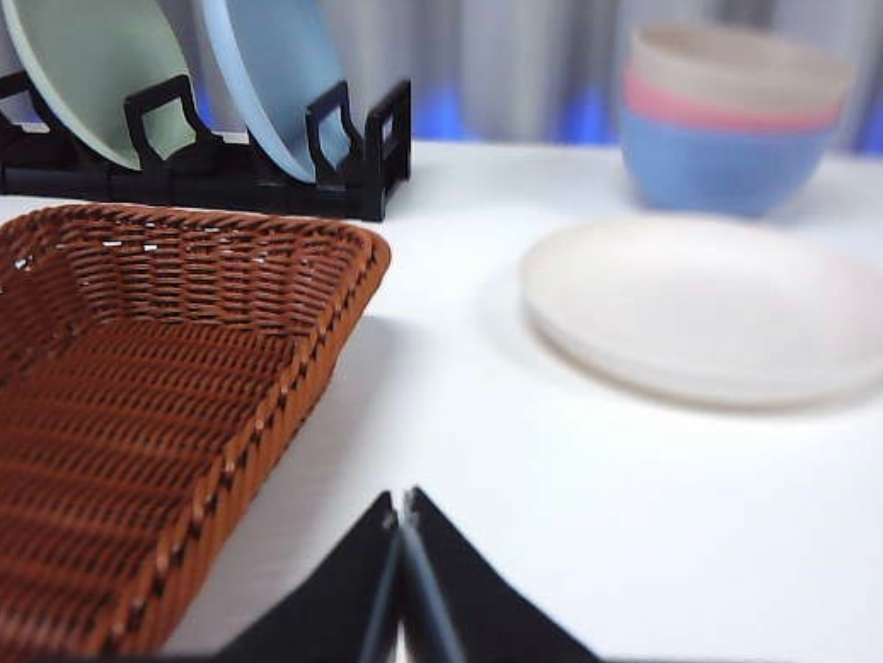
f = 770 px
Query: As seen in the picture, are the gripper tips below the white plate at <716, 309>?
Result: yes
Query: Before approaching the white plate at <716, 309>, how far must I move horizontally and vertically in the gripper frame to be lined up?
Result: right: 7.1 in, down: 2.3 in
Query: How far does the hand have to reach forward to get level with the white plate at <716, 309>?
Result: 12.5 in
